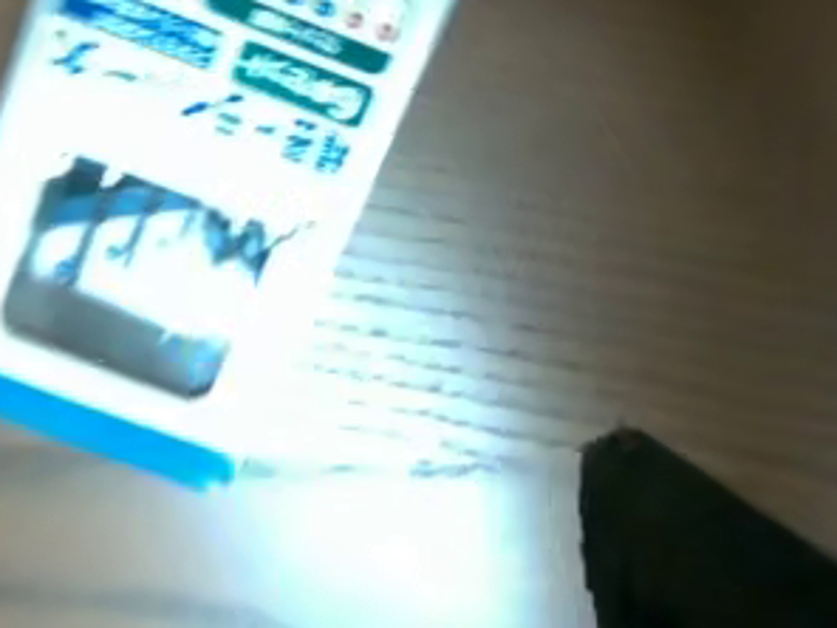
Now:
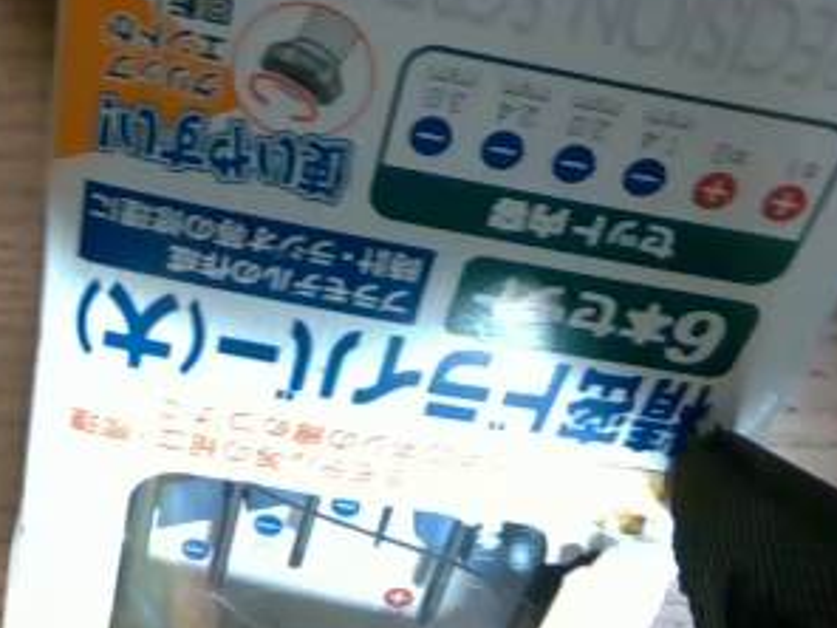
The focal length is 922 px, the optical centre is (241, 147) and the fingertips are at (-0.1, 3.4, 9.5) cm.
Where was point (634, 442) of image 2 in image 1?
[315, 166]
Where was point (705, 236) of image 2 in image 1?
[349, 44]
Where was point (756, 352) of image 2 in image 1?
[370, 116]
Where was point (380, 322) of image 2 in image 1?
[193, 69]
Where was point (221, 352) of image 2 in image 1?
[112, 75]
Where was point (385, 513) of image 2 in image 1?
[186, 196]
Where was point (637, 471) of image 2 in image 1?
[316, 184]
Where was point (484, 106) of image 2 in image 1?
out of view
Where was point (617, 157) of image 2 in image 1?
out of view
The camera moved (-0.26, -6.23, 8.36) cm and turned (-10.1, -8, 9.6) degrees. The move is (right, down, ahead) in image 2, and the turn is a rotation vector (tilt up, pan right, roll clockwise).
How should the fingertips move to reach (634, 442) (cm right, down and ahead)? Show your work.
Match in image 1: (315, 166)
Lens distortion: small
Without the rotation = (315, 166) rotated by (10.1, 8, -9.6) degrees = (437, -23)
Disparity in y = -23 - 442 = -465 px
Pixels from centre = -23 - 147 = -170 px
Depth = (focal length * move down - pixels from centre * move ahead) / disparity = (922 * (-6.23) - (-170) * 8.36) / (-465) = (-5744.06 - (-1421.2)) / (-465) = -4322.86 / (-465) = 9.3 cm
Right of the camera = (x - centre x) * depth / focal length = (634 - 241) * 9.3 / 922 = 4.0 cm
Down from the camera = (y - centre y) * depth / focal length = (442 - 147) * 9.3 / 922 = 3.0 cm
From the fingertips = (right, down, depth) - fingertips = (4.0, 3.0, 9.3) - (-0.1, 3.4, 9.5) = (4.1, -0.4, -0.2) cm
Between the fingers? maybe
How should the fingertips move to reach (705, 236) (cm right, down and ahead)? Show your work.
Match in image 1: (349, 44)
Lens distortion: small
Without the rotation = (349, 44) rotated by (10.1, 8, -9.6) degrees = (455, -159)
Disparity in y = -159 - 236 = -395 px
Pixels from centre = -159 - 147 = -306 px
Depth = (focal length * move down - pixels from centre * move ahead) / disparity = (922 * (-6.23) - (-306) * 8.36) / (-395) = (-5744.06 - (-2558.16)) / (-395) = -3185.9 / (-395) = 8.1 cm
Right of the camera = (x - centre x) * depth / focal length = (705 - 241) * 8.1 / 922 = 4.1 cm
Down from the camera = (y - centre y) * depth / focal length = (236 - 147) * 8.1 / 922 = 0.8 cm
From the fingertips = (right, down, depth) - fingertips = (4.1, 0.8, 8.1) - (-0.1, 3.4, 9.5) = (4.2, -2.6, -1.4) cm
Between the fingers? no
